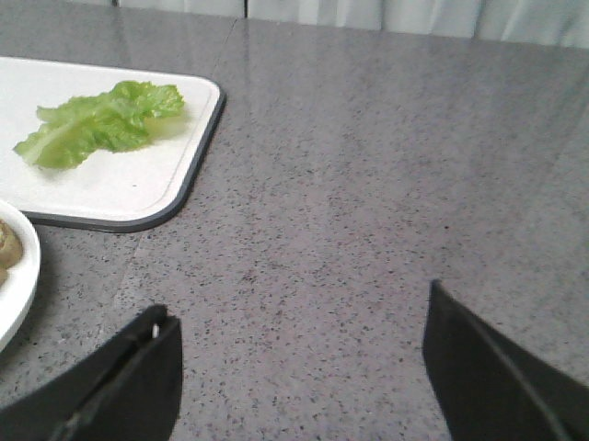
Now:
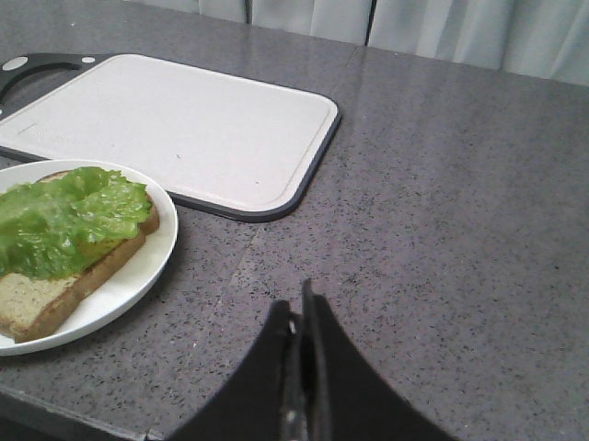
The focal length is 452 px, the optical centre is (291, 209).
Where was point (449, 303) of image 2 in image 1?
[347, 284]
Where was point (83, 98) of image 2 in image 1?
out of view
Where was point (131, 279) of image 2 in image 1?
out of view
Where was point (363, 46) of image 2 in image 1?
[243, 18]
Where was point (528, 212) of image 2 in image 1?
[417, 175]
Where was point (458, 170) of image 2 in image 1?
[348, 141]
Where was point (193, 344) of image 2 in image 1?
hidden
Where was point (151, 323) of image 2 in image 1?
[22, 372]
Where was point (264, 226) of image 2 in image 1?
[148, 234]
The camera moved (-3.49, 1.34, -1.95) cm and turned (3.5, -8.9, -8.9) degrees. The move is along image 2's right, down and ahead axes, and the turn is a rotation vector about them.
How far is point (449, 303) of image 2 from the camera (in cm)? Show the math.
In image 1: (347, 284)
Lens distortion: small
Corrected for the turn = (347, 284) rotated by (-3.5, 8.9, 8.9) degrees = (406, 329)
Shift in x = 406 − 449 = -43 px
Pixels from centre = 406 − 291 = 115 px
Depth = (focal length × move right − pixels from centre × move ahead) ÷ shift = (452 × (-3.49) − 115 × (-1.95)) ÷ (-43) = (-1577.48 − (-224.25)) ÷ (-43) = -1353.23 ÷ (-43) = 31.5 cm
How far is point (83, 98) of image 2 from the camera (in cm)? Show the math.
In image 1: out of view, so can't triangulate
Depth by eye ≈ 50.1 cm
